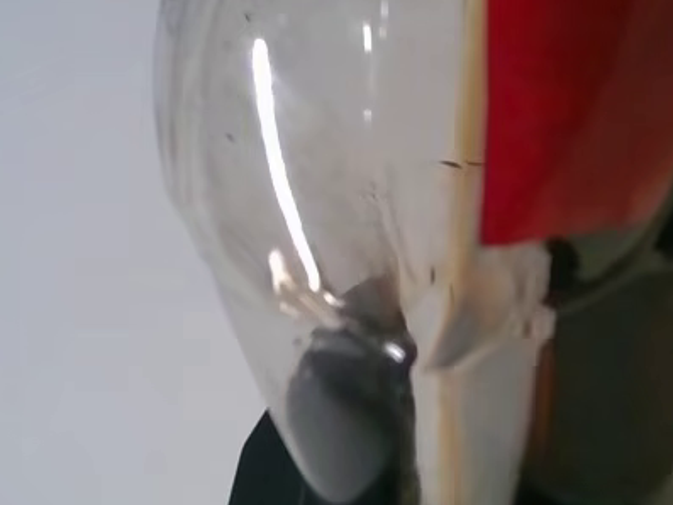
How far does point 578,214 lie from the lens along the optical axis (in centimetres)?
12.6

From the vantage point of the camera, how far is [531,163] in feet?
0.42

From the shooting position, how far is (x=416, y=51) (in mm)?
149

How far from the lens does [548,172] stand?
0.13 metres

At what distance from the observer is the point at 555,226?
0.12m

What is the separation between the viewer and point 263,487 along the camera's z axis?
0.218ft

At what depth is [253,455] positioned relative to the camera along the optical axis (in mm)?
68

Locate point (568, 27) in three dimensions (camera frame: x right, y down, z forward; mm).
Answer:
(46, -44, 126)

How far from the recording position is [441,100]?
140 mm

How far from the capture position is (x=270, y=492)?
6.6 centimetres
